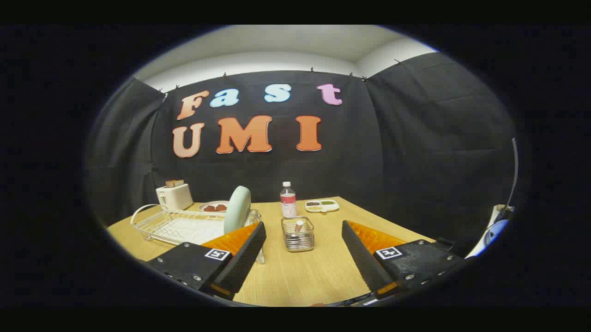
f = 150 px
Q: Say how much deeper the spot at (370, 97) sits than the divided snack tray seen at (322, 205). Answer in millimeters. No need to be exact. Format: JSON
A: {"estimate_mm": 219}
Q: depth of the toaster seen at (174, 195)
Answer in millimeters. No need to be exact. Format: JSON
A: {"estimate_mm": 524}
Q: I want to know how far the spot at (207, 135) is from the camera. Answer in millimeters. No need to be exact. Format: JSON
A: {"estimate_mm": 785}
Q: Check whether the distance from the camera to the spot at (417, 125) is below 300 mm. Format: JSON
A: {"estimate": false}
